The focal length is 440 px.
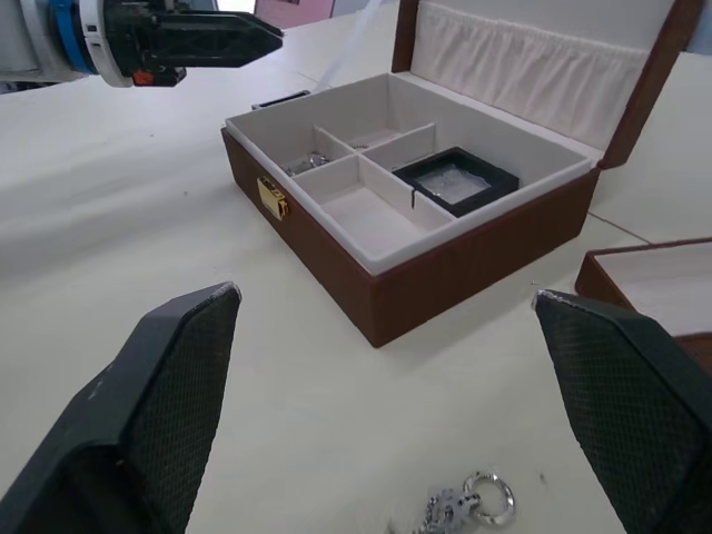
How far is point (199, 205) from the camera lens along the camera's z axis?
0.359m

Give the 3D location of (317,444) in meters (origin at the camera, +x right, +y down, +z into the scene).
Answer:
(-0.017, 0.083, 0.198)

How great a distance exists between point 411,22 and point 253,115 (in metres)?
0.168

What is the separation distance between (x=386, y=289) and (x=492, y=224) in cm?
7.0

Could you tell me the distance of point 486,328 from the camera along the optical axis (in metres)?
0.242

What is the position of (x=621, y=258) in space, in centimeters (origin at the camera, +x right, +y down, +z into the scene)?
(14.7, -0.3, 23.8)

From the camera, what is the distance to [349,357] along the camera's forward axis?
23.5 centimetres

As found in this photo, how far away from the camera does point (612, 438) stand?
7.4cm

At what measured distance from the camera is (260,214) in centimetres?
34.3

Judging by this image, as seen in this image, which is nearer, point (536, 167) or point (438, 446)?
point (438, 446)

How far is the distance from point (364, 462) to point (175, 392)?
0.144 meters

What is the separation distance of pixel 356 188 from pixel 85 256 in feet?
0.688

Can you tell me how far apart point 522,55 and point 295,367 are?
0.871 ft

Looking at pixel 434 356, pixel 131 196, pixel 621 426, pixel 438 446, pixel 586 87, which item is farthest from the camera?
pixel 131 196

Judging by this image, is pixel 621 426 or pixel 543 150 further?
pixel 543 150

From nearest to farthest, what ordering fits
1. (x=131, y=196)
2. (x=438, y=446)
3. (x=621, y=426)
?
(x=621, y=426) < (x=438, y=446) < (x=131, y=196)

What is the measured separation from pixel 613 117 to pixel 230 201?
0.927 ft

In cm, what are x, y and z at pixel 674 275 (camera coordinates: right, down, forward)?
(17.7, 0.6, 23.7)

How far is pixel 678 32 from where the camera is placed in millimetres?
222

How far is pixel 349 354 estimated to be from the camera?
0.236 metres

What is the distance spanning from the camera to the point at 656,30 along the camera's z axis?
0.236 m

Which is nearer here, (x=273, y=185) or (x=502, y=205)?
(x=502, y=205)

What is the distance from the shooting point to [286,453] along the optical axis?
0.643 ft
